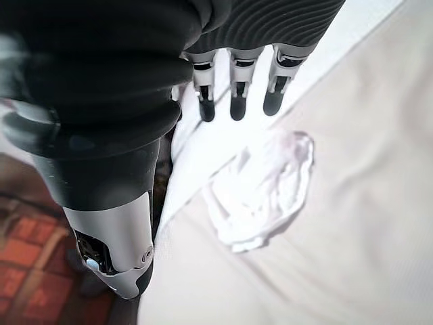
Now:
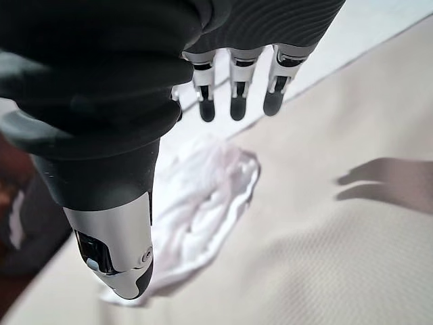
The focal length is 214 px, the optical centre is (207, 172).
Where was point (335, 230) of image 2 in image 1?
[380, 164]
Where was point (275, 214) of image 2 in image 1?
[337, 166]
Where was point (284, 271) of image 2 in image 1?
[354, 196]
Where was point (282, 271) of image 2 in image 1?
[353, 196]
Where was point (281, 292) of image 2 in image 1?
[356, 207]
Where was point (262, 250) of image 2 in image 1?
[336, 189]
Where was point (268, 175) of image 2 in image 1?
[321, 142]
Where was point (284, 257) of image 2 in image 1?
[352, 189]
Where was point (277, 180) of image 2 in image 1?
[329, 144]
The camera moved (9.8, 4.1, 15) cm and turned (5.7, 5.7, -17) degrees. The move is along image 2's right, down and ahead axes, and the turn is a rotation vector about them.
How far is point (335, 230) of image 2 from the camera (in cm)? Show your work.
Same point in image 1: (380, 164)
Lens distortion: small
With the camera's turn undone = (380, 164) rotated by (-5.7, -5.7, 17) degrees = (342, 230)
Shift in x = 342 - 335 = 7 px, too small to triangulate
Depth: about 18.8 cm
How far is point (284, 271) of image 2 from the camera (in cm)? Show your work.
Same point in image 1: (354, 196)
Lens distortion: small
With the camera's turn undone = (354, 196) rotated by (-5.7, -5.7, 17) degrees = (312, 253)
Shift in x = 312 - 284 = 28 px
Pixels from centre = 312 - 207 = 105 px
Depth = (focal length * move right - pixels from centre * move ahead) / shift = (214 * 9.8 - 105 * 15) / 28 = (2097.2 - 1575) / 28 = 522.2 / 28 = 18.7 cm
